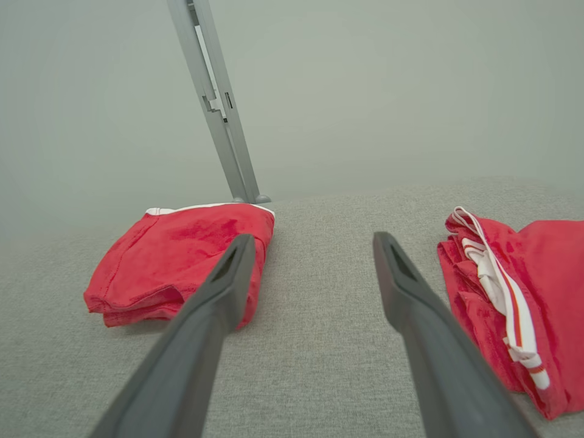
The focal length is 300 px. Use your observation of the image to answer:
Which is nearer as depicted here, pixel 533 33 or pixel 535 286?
pixel 535 286

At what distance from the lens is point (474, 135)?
688mm

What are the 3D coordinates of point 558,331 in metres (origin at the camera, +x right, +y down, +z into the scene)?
(0.173, 0.073, 0.184)

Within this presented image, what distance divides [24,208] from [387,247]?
1175 millimetres

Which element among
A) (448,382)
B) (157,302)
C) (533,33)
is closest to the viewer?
(448,382)

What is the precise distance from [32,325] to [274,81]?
23.31 inches

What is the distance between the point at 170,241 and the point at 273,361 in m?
0.16

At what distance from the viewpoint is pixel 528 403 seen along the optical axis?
0.574ft

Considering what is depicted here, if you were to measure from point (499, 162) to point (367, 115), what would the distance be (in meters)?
0.35

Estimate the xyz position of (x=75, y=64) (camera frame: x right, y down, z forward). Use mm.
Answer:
(-496, -353, 685)

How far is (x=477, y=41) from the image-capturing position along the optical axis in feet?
1.94

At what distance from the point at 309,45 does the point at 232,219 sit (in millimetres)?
481

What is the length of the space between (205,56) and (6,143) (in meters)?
0.62

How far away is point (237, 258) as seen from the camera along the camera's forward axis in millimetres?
96

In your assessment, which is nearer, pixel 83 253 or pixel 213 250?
pixel 213 250

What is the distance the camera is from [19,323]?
323 millimetres

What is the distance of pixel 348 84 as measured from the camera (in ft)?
2.15

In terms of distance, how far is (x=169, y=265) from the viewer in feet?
0.94

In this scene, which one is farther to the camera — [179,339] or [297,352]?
[297,352]

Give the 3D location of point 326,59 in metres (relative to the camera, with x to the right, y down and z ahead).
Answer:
(0.074, -0.339, 0.634)

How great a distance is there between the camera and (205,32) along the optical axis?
0.63 m

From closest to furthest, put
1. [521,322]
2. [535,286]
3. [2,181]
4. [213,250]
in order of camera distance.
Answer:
1. [521,322]
2. [535,286]
3. [213,250]
4. [2,181]

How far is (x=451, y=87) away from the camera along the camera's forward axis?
640mm
